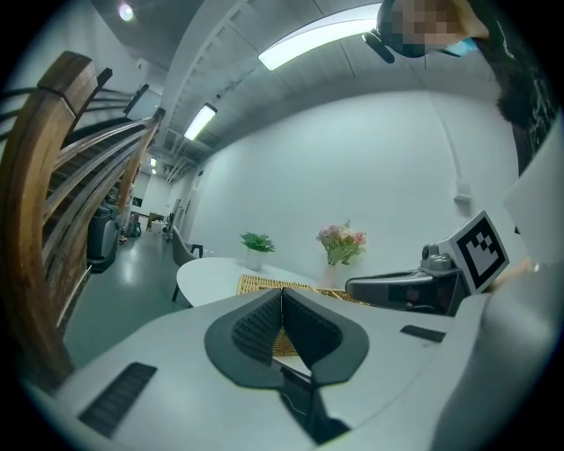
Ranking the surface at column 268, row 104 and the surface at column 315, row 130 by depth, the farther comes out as the surface at column 268, row 104.
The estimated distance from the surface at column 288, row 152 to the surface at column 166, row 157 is 4798 mm.
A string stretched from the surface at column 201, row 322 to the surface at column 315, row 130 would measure 1289 mm.
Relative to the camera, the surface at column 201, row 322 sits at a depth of 48 mm.
